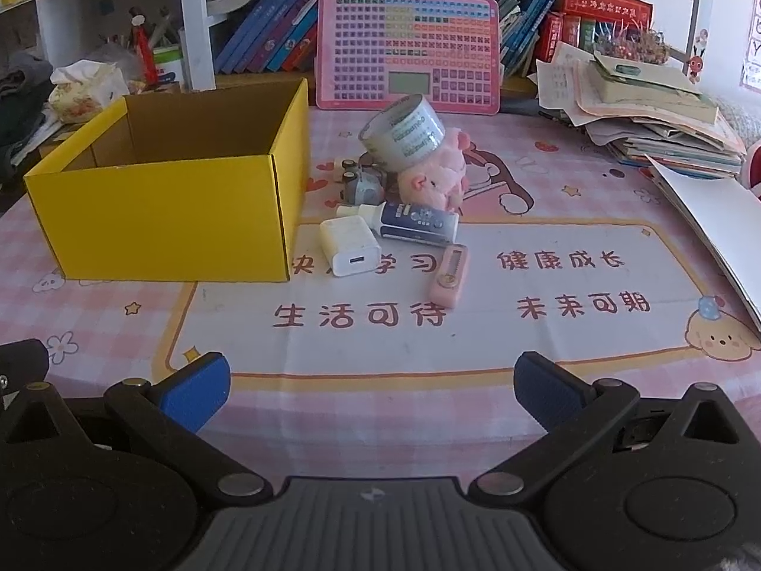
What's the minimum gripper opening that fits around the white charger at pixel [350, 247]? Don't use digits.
Five centimetres
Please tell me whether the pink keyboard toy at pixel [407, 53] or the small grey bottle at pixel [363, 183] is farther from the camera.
The pink keyboard toy
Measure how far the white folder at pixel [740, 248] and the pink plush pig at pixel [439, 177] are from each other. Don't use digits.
Thirty-nine centimetres
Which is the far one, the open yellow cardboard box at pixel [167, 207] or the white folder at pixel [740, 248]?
The white folder
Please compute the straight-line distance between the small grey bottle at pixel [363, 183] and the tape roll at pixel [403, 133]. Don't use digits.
Six centimetres
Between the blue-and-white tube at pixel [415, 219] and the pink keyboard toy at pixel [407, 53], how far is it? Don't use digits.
Forty-three centimetres
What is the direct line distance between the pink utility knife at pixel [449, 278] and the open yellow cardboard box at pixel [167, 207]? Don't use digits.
Twenty-four centimetres
